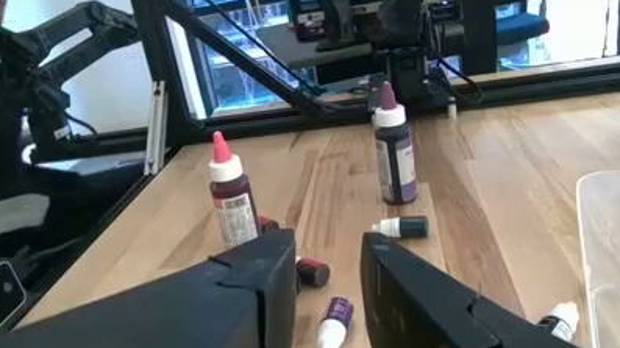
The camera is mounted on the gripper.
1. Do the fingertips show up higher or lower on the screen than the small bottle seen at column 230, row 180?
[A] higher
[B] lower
B
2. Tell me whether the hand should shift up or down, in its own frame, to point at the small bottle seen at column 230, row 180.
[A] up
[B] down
B
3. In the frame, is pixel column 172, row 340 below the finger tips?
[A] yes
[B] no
A
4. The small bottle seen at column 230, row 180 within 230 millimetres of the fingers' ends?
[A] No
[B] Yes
A
